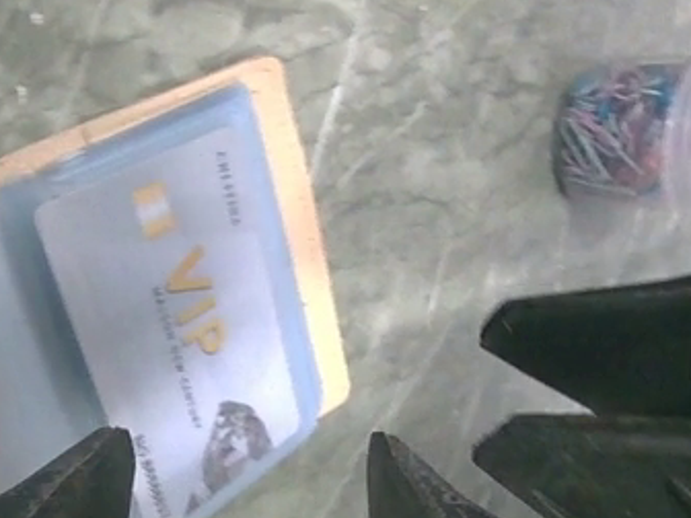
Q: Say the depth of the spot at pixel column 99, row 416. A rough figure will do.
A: 0.18 metres
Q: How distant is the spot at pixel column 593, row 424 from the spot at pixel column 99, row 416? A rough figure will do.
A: 0.11 metres
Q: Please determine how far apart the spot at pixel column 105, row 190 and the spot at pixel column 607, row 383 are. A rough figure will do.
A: 0.13 metres
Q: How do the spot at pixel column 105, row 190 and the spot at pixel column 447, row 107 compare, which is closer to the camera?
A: the spot at pixel column 105, row 190
